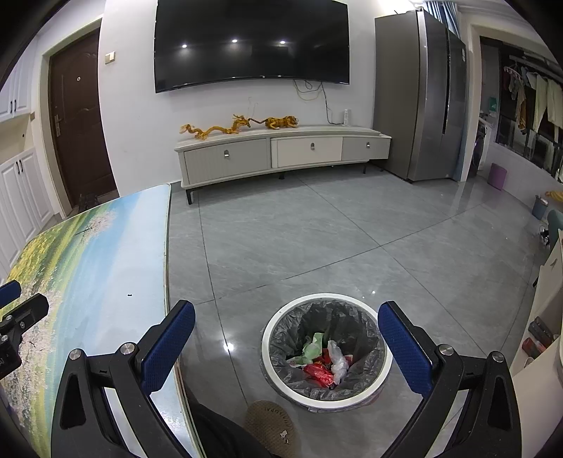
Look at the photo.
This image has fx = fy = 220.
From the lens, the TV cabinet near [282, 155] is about 1460 millimeters away.
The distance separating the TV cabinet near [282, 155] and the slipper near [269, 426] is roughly 1502 millimeters.
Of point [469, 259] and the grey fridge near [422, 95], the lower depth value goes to point [469, 259].
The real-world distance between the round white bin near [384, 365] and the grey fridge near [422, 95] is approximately 1934 millimeters.
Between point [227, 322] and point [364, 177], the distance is 1617 millimeters.
